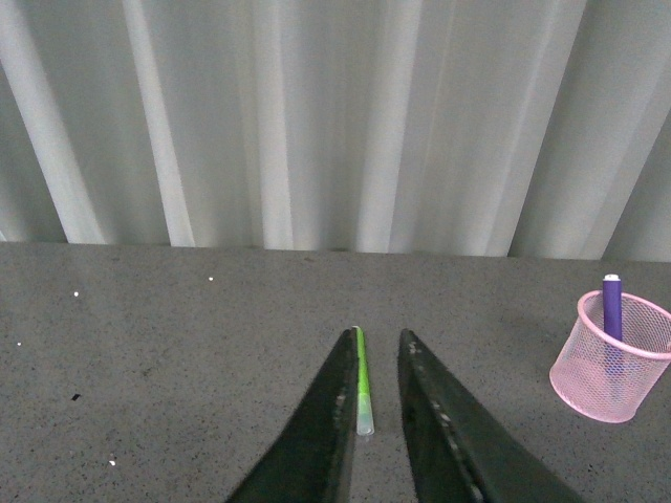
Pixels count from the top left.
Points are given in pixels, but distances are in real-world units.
Determine the distance from point [40, 427] to point [36, 188]. About 0.415 metres
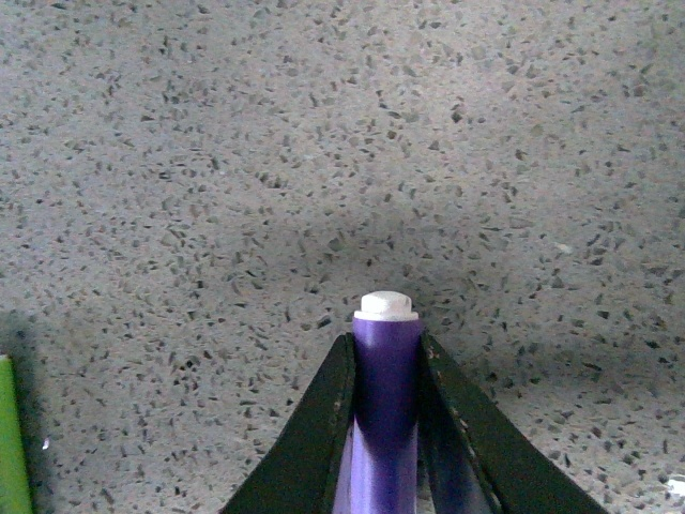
Determine the distance from point [459, 374] to point [125, 40]. About 0.131 metres
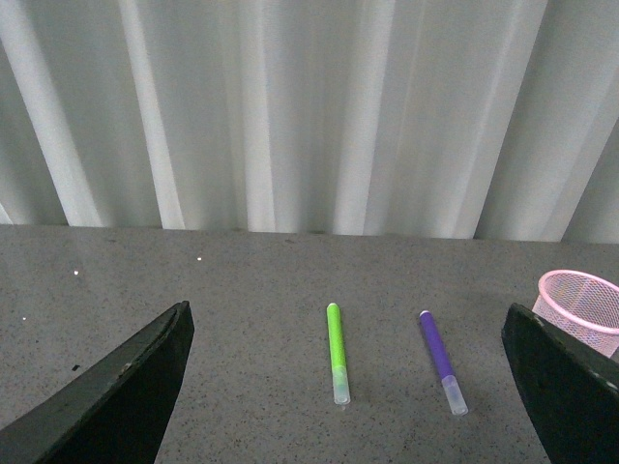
Determine the distance from point [54, 122] to point [141, 111]. About 0.127 metres
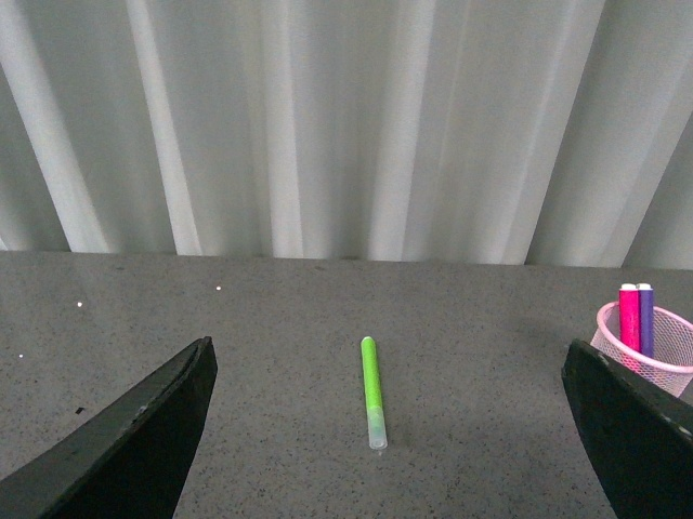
Determine the distance from point [263, 182] to point [242, 231]. About 0.097 metres
